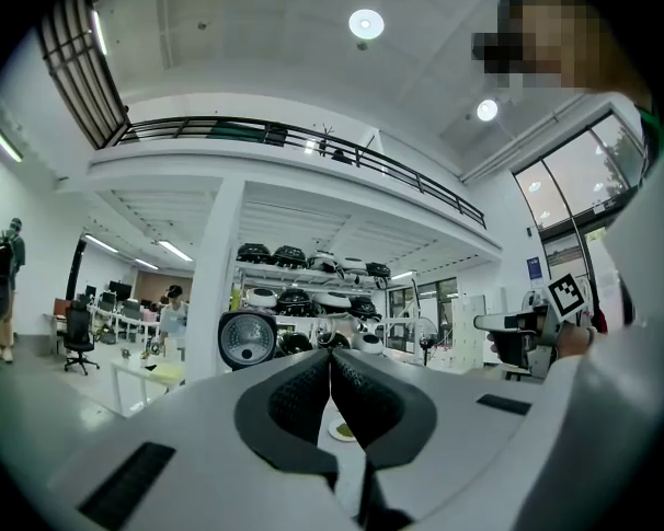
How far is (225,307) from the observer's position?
1.181m

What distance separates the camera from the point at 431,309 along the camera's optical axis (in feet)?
17.325

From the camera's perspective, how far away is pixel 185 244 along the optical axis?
3.366 meters

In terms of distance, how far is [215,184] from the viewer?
54.92 inches

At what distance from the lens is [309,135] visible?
7.090 feet

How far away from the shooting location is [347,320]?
1.476 metres

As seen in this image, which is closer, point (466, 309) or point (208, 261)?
point (208, 261)

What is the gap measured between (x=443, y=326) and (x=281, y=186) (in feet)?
19.497

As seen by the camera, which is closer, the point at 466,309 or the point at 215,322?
the point at 215,322

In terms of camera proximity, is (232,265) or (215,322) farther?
(232,265)

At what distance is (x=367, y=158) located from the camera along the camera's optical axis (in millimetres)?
2384

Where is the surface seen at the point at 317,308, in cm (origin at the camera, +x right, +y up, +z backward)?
(-14.1, -41.0, -154.9)

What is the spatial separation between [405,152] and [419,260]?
2.638 metres

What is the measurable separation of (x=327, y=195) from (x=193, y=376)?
200.3cm

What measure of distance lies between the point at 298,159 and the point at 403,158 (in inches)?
108.18

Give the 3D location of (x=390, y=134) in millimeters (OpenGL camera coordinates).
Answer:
(1327, 2966, -3095)

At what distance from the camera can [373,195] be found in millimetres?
1889

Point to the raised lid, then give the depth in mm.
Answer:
[247,339], 659 mm
